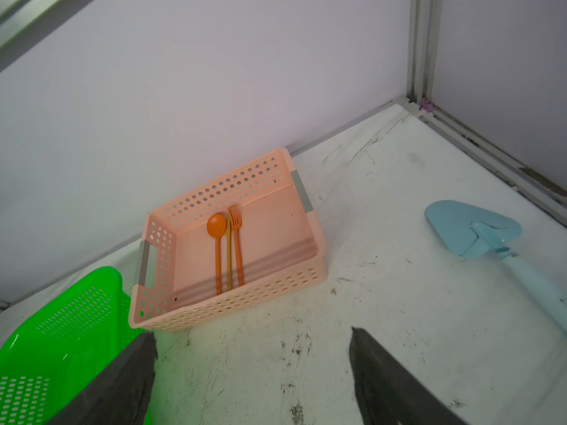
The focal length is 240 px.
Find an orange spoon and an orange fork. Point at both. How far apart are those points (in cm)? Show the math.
Orange spoon: pixel (216, 225), depth ≈ 46.0 cm
Orange fork: pixel (233, 208), depth ≈ 47.3 cm
Gap across the image ≈ 4.3 cm
Depth gap = 47.3 - 46.0 = 1.3 cm
Distance = sqrt(gap across the image^2 + depth gap^2) = sqrt(4.3^2 + 1.3^2) = 4.5 cm
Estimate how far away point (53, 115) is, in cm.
39.3
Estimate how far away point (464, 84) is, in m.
0.395
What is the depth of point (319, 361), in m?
0.291
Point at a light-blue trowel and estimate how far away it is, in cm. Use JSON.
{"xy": [473, 231], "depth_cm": 27.2}
